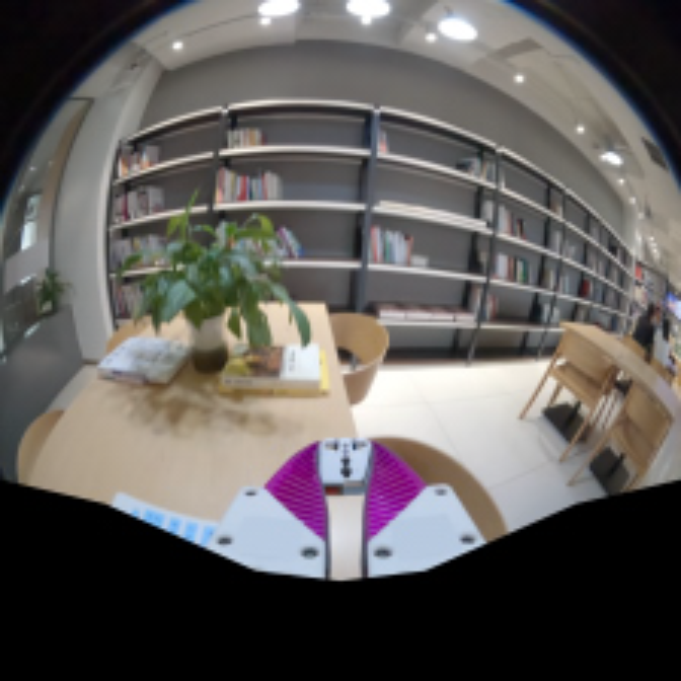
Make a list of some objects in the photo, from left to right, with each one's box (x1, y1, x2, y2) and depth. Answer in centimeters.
bookshelf: [106, 100, 635, 362]; 184.3 cm
wooden chair: [106, 316, 152, 356]; 77.9 cm
wooden chair: [328, 313, 389, 404]; 101.4 cm
wooden chair: [371, 435, 508, 541]; 43.0 cm

